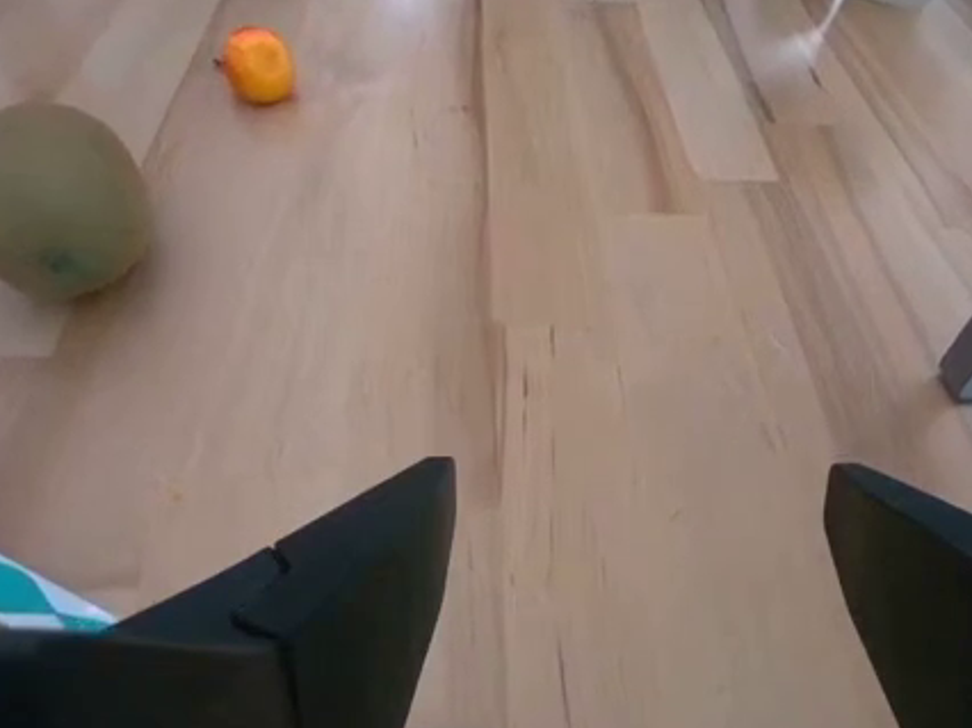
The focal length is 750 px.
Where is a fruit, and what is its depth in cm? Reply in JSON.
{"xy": [42, 188], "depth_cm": 21.8}
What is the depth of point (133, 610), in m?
0.185
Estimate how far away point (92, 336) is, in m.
0.240
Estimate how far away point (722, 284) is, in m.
0.291
